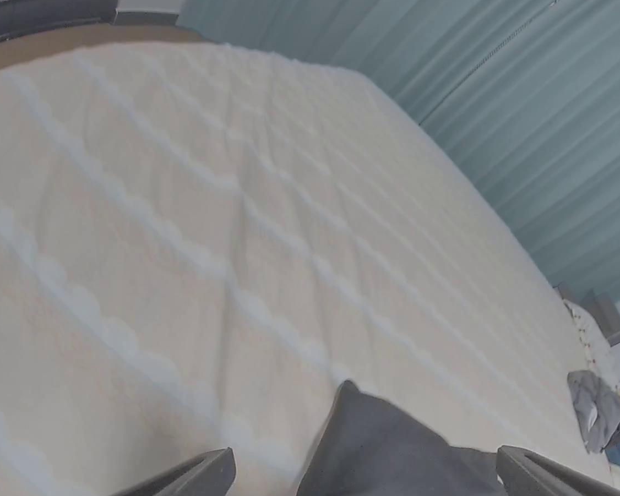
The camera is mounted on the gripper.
<question>Determine whether point <358, 229> is located at a distance greater than 20 centimetres from the camera.</question>
<answer>Yes</answer>
<question>Taking 120 centimetres as the threshold, is point <384, 166> beyond it from the camera?</question>
<answer>No</answer>
<question>Let me know the depth of point <276, 356>. Report lengths in centimetres. Roughly is fine.</question>
<answer>The distance between the camera and point <276, 356> comes out to 17 centimetres.</answer>
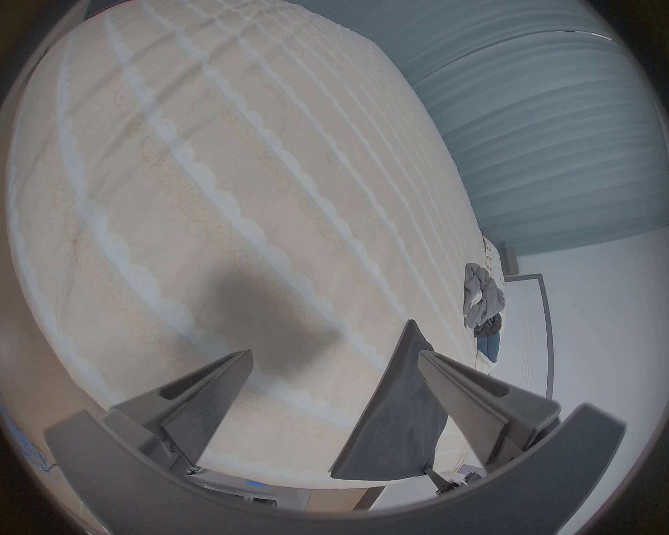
<question>Determine whether point <462, 287> is located at a distance greater than 24 centimetres from the camera.</question>
<answer>Yes</answer>
<question>Taking 4 centimetres as the threshold, is point <247, 381> beyond it from the camera?</question>
<answer>Yes</answer>
<question>Let me know the depth of point <291, 395>. Report lengths in centimetres. Roughly is fine.</question>
<answer>The distance between the camera and point <291, 395> comes out to 13 centimetres.</answer>
